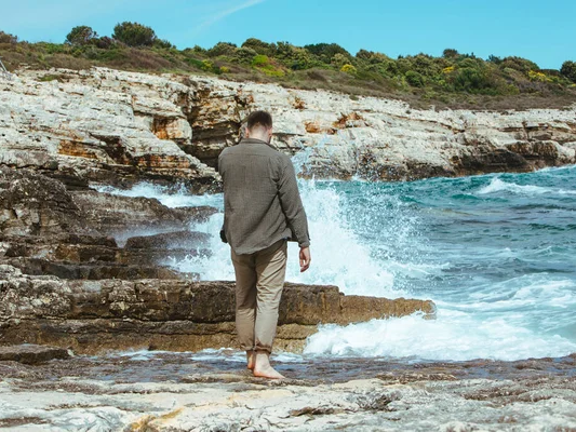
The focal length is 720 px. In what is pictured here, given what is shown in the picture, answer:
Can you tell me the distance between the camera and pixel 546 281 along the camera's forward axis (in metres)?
10.9

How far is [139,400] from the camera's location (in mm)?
3193

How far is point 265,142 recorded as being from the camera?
4.89 meters

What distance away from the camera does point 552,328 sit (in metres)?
7.91

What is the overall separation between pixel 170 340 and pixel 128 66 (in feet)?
117

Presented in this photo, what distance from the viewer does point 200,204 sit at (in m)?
21.1

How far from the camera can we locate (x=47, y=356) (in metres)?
5.00

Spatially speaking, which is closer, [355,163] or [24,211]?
[24,211]

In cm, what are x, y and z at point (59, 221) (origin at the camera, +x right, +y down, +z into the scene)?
(-349, 9, 1107)

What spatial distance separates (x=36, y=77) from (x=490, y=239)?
2270cm

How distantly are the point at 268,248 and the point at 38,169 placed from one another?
52.8 feet

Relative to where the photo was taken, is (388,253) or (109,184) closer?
(388,253)

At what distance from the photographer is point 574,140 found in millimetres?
42662

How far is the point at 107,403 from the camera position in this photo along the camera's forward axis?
3.10 metres

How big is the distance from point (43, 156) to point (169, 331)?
1507 centimetres

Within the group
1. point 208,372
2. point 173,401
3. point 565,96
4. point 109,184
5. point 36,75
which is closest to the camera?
point 173,401

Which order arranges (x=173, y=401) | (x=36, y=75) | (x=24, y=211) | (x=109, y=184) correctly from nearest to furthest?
(x=173, y=401)
(x=24, y=211)
(x=109, y=184)
(x=36, y=75)

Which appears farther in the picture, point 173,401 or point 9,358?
point 9,358

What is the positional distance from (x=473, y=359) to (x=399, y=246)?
858 cm

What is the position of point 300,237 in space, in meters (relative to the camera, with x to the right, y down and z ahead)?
(0.08, 0.14, 4.71)

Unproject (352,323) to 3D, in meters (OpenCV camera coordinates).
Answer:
(0.65, 1.08, 7.27)

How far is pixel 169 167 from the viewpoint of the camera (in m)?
25.5

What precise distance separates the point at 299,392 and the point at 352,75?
2027 inches
